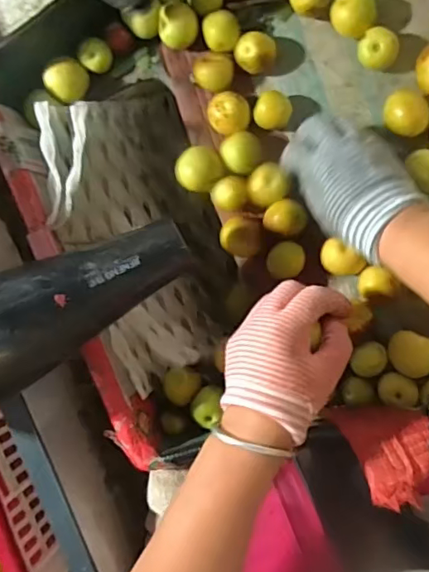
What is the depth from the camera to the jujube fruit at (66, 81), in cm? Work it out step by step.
Opposite edges: (42, 80), (90, 80)
True size across the line of sight ~ 4.4 cm
Apparent size = 90 - 42 = 48 px
Focal length ~ 530 px
Depth = focal length * true size / apparent size = 530 * 4.4 / 48 = 48.6 cm
